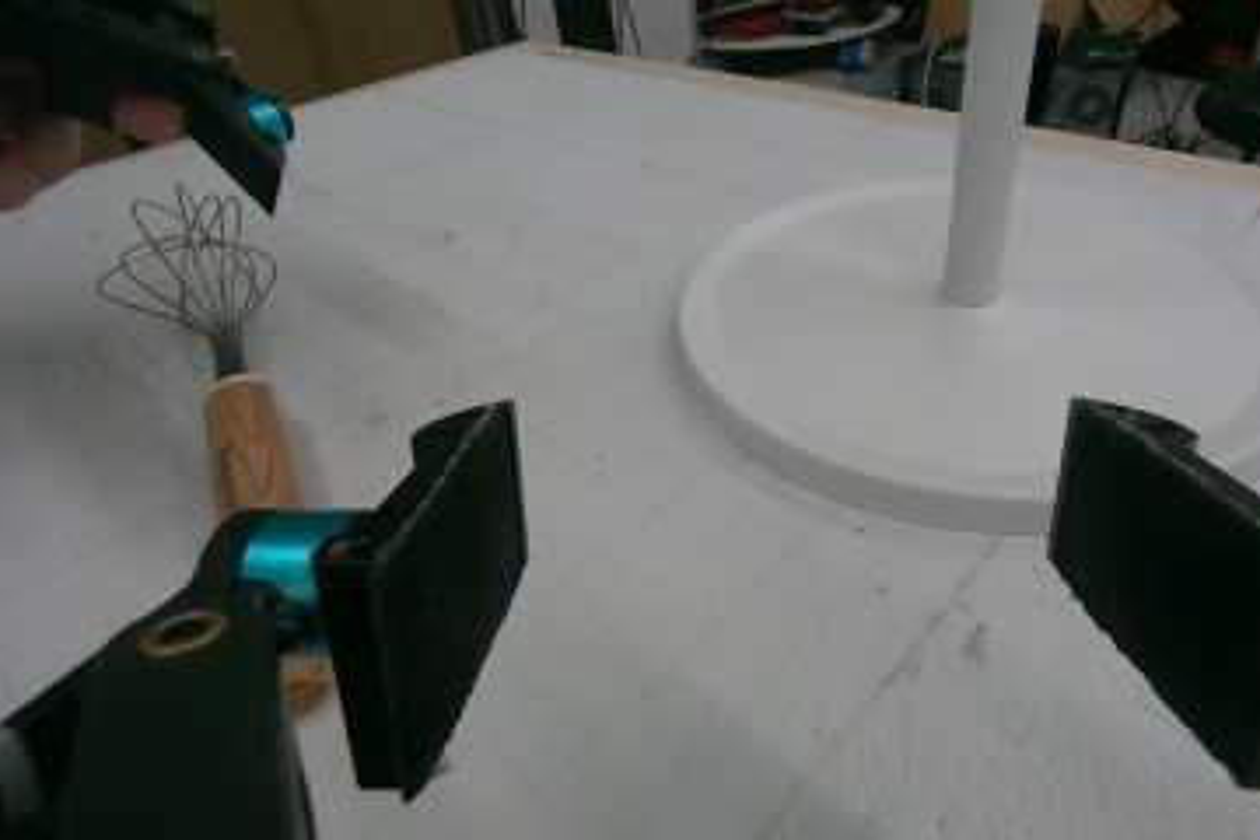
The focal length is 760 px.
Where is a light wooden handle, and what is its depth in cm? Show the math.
Location: (253, 477)
Edge pixels: (206, 452), (286, 437)
Span in pixels = √((286 - 206)² + (452 - 437)²) = 81 px
Physical span ≈ 2.2 cm
Distance = focal length · physical span / span in pixels = 760 · 2.2 / 81 = 20.6 cm
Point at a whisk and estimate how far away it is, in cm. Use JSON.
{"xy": [194, 278], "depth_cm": 35.8}
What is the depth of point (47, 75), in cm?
22.0
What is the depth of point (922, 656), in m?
0.170
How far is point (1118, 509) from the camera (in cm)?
9.0
